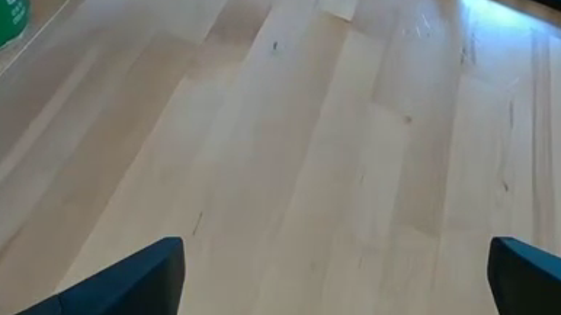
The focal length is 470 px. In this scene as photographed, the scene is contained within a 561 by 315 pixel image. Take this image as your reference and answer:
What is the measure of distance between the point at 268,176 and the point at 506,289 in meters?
0.337

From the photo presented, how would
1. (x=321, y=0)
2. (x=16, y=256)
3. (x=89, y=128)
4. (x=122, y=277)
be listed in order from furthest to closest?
(x=321, y=0), (x=89, y=128), (x=16, y=256), (x=122, y=277)

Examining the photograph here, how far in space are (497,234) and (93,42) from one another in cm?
43.7

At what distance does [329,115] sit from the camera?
1.579 feet

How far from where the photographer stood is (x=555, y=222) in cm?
46.5

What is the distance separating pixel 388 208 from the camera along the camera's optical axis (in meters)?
0.435

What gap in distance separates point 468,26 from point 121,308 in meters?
0.627

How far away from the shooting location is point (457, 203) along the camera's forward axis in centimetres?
45.3

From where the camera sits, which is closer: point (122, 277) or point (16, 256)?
point (122, 277)

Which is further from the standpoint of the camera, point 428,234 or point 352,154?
point 352,154

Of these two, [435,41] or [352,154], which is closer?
[352,154]

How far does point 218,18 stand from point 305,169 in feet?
0.680

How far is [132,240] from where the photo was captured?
0.373 m

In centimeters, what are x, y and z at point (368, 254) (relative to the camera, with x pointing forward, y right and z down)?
(40.5, 7.7, 8.5)

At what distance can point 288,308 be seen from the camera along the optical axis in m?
0.367

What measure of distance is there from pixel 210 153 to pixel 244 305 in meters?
0.142

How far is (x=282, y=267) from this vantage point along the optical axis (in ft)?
1.261

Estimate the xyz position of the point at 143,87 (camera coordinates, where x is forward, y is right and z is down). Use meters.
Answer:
(0.455, -0.131, -0.066)

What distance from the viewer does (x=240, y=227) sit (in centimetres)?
39.6

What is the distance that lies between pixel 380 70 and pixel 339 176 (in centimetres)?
15.7

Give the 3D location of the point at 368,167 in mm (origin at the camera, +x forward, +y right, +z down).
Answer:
(456, 86, 10)

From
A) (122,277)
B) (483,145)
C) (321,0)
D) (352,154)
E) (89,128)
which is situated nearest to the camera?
(122,277)

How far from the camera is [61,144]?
0.406 m
